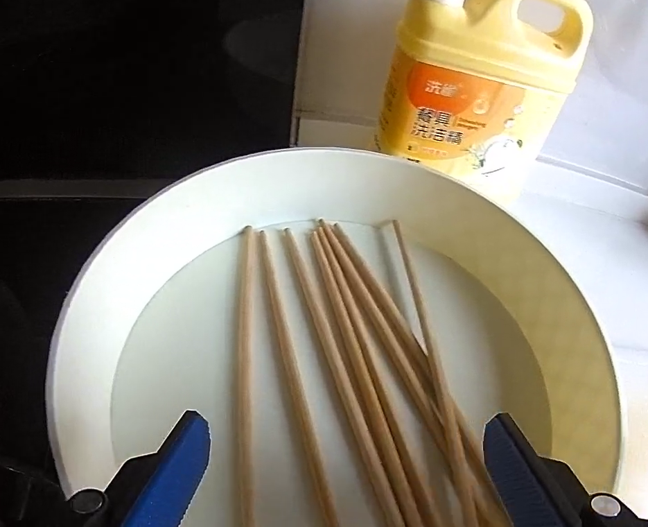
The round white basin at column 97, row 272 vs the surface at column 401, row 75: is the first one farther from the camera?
no
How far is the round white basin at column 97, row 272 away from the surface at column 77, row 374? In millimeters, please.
53mm
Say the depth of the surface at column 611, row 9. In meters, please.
0.269m
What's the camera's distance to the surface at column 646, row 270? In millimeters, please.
371mm
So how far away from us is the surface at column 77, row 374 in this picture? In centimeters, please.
17.4cm
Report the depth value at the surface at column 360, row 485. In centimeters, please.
19.3cm
